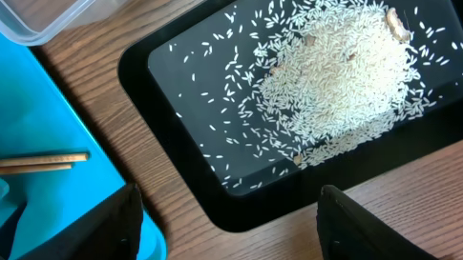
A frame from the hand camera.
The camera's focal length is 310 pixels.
gripper to the wooden chopstick at pixel <15, 170>: go left or go right? left
How far in front of the end effector tip, along its axis, is the wooden chopstick at pixel <15, 170> in millimeters? 183 millimetres
